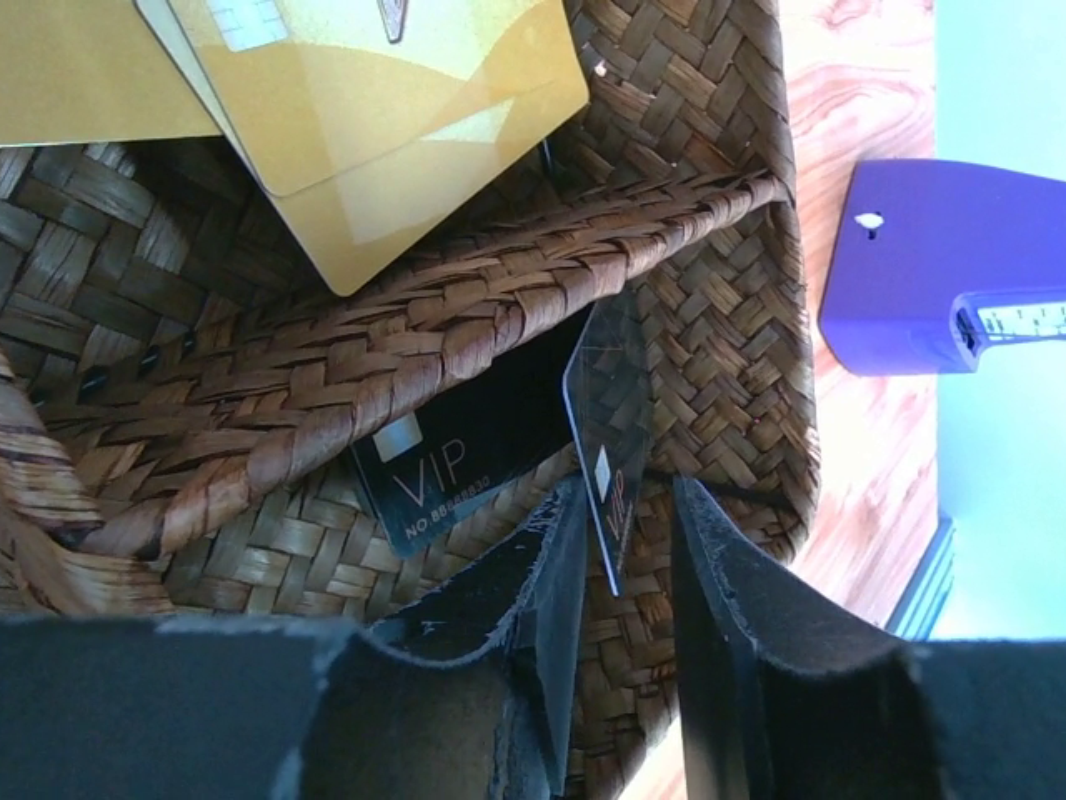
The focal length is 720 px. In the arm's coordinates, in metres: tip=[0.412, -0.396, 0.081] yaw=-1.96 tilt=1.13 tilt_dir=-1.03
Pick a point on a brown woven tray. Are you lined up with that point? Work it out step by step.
Brown woven tray: at (152, 499)
Spot straight below the gripper: (499, 469)
Offset right in the image ~ -0.090 m
Offset up in the image ~ 0.014 m (measured parallel to the ground, though from here the point appears below the landing spot)
Image right, in the arm's axes = (cos(yaw), sin(yaw)) = (cos(-1.96), sin(-1.96)) = (-0.379, -0.925)
Image up, in the arm's axes = (-sin(yaw), cos(yaw)) = (0.925, -0.379)
Move = offset right * image right + offset up * image up = -0.090 * (-0.379, -0.925) + 0.014 * (0.925, -0.379) = (0.047, 0.078) m
Target = tip + move = (0.412, -0.396) + (0.047, 0.078) = (0.459, -0.318) m
Length of the move = sqrt(0.047**2 + 0.078**2) = 0.091 m
Lined up (within 0.02 m)? 0.091 >= 0.02, so no
